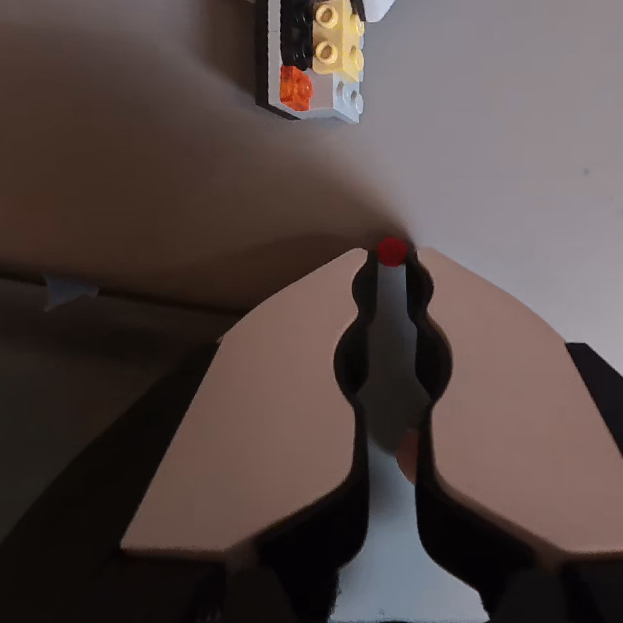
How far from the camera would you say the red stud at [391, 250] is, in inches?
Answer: The red stud at [391, 250] lies at roughly 5.6 inches from the camera.
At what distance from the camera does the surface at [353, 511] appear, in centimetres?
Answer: Looking through the camera, the surface at [353, 511] is about 7.3 centimetres away.
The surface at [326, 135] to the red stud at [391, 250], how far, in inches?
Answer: The distance of the surface at [326, 135] from the red stud at [391, 250] is about 1.4 inches.
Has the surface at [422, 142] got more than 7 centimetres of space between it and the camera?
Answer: Yes.
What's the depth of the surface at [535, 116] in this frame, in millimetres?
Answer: From where the picture was taken, the surface at [535, 116] is about 133 millimetres away.
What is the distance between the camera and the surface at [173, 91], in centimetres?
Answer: The surface at [173, 91] sits 15.0 centimetres from the camera.
